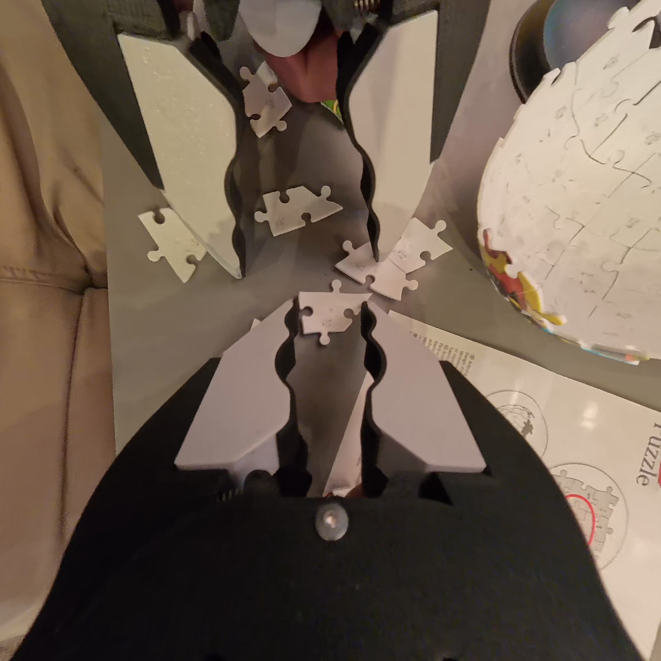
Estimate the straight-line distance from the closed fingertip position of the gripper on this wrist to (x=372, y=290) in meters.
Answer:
0.026

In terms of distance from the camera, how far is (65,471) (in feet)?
0.543

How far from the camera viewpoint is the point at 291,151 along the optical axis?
157 mm

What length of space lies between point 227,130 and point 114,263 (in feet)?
0.359

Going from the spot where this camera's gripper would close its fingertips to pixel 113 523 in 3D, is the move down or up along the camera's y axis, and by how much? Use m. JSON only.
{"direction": "down", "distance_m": 0.051}

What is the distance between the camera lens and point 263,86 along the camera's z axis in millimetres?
155

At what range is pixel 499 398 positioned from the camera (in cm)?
16.0

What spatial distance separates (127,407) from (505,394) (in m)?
0.210

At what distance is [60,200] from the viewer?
0.598ft

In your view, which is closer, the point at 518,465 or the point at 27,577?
the point at 518,465

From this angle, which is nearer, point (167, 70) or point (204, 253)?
point (167, 70)

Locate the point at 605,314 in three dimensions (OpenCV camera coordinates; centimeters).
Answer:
(13.9, -0.8, 14.0)

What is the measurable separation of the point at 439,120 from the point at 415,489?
0.362 ft

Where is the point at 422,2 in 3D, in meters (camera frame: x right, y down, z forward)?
(0.023, -0.083, 0.071)

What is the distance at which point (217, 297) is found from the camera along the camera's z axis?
0.153 metres

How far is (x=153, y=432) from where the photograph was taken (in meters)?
0.069

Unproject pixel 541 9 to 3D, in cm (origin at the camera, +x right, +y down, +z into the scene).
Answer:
(12.2, -18.6, 16.0)

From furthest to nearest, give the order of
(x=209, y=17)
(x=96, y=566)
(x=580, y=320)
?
(x=580, y=320)
(x=209, y=17)
(x=96, y=566)

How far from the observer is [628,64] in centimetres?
12.1

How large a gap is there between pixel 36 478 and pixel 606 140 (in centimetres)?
35.7

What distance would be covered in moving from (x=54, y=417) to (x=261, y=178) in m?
0.185

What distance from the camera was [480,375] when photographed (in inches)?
6.29

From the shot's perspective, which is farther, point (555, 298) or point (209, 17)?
point (555, 298)

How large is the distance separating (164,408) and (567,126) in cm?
21.6

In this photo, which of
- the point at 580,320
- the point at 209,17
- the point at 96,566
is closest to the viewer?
the point at 96,566

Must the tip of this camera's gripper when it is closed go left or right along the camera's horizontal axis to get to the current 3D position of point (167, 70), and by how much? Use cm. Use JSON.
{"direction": "left", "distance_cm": 4.3}

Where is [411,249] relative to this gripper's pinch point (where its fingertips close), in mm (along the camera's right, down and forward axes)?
(46, -31, 5)
